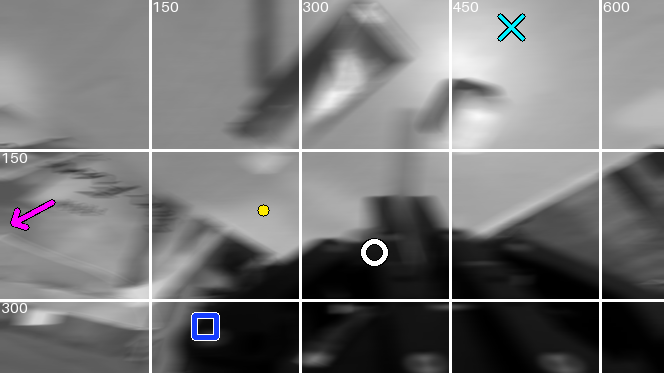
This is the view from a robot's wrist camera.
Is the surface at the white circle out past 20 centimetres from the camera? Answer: no
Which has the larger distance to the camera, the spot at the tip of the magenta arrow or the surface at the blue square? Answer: the spot at the tip of the magenta arrow
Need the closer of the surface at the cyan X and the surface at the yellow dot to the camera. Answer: the surface at the cyan X
